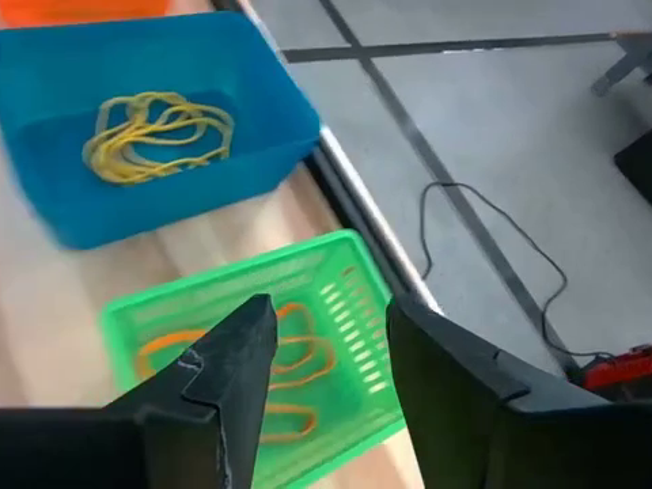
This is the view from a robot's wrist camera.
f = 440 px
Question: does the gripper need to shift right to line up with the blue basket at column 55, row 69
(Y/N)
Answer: N

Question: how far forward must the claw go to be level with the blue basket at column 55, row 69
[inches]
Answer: 8 inches

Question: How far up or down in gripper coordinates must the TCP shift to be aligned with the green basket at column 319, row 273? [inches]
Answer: 3 inches down

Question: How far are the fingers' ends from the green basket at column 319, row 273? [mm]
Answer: 183 millimetres

